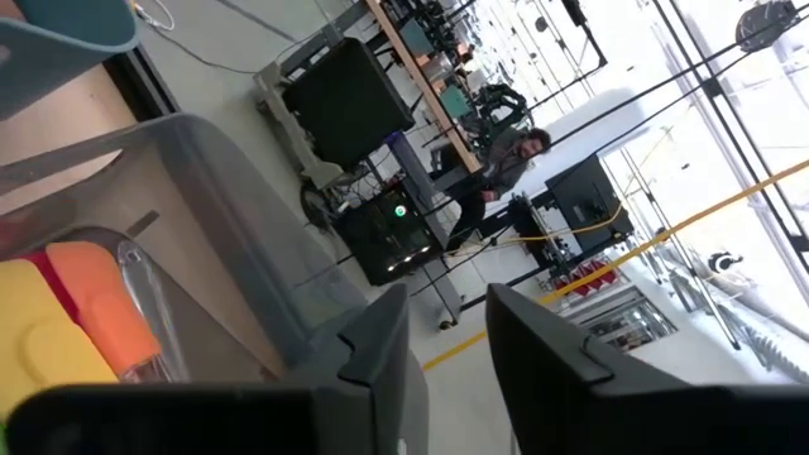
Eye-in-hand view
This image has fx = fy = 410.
L/R of the orange spatula seen at (99, 310) w.r.t. gripper	Left
the orange spatula seen at (99, 310) distance along gripper axis	4.7 centimeters
